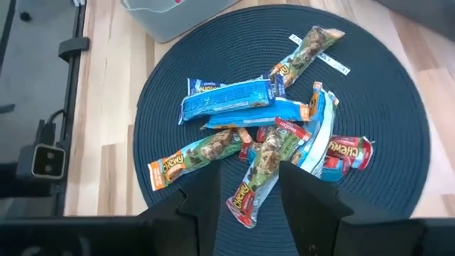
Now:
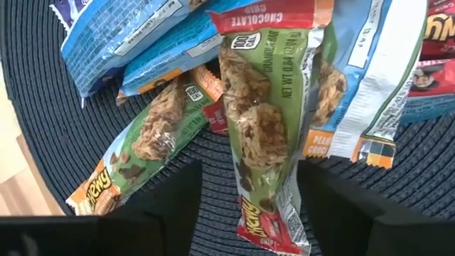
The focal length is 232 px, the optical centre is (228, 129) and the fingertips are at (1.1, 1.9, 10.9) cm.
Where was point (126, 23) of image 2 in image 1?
[224, 102]
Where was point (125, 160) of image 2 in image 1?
[194, 153]
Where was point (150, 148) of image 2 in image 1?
[208, 152]
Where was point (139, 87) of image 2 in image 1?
[214, 125]
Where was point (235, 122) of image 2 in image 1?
[262, 152]
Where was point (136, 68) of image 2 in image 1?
[218, 118]
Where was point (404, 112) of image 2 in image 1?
[322, 173]
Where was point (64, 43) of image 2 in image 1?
[191, 96]
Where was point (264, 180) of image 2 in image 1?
[259, 177]
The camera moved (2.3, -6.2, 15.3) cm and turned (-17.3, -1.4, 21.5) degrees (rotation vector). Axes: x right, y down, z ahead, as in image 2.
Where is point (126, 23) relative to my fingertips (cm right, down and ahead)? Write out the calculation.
Match in image 1: (224, 102)
Lens distortion: small
Corrected for the turn = (224, 102) rotated by (17.3, 1.4, -21.5) degrees = (205, 31)
Shift in x = 205 - 126 = 79 px
Pixels from centre = 205 - 228 = -23 px
Depth = (focal length * move right - pixels from centre * move ahead) / shift = (232 * 2.3 - (-23) * 15.3) / 79 = (533.6 - (-351.9)) / 79 = 885.5 / 79 = 11.2 cm
Right of the camera = (x - centre x) * depth / focal length = (126 - 228) * 11.2 / 232 = -4.9 cm
Down from the camera = (y - centre y) * depth / focal length = (23 - 129) * 11.2 / 232 = -5.1 cm
Offset = (right, down, depth) - fingertips = (-4.9, -5.1, 11.2) - (1.1, 1.9, 10.9) = (-6.0, -7.0, 0.3) cm
Would closing now pinch that exact spot? no
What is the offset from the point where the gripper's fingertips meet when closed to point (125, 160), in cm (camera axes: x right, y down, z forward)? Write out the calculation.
Match in image 1: (194, 153)
Lens distortion: small
Corrected for the turn = (194, 153) rotated by (17.3, 1.4, -21.5) degrees = (198, 94)
Shift in x = 198 - 125 = 73 px
Pixels from centre = 198 - 228 = -30 px
Depth = (focal length * move right - pixels from centre * move ahead) / shift = (232 * 2.3 - (-30) * 15.3) / 73 = (533.6 - (-459)) / 73 = 992.6 / 73 = 13.6 cm
Right of the camera = (x - centre x) * depth / focal length = (125 - 228) * 13.6 / 232 = -6.0 cm
Down from the camera = (y - centre y) * depth / focal length = (160 - 129) * 13.6 / 232 = 1.8 cm
Offset = (right, down, depth) - fingertips = (-6.0, 1.8, 13.6) - (1.1, 1.9, 10.9) = (-7.1, -0.1, 2.7) cm
Would closing now pinch that exact spot? no
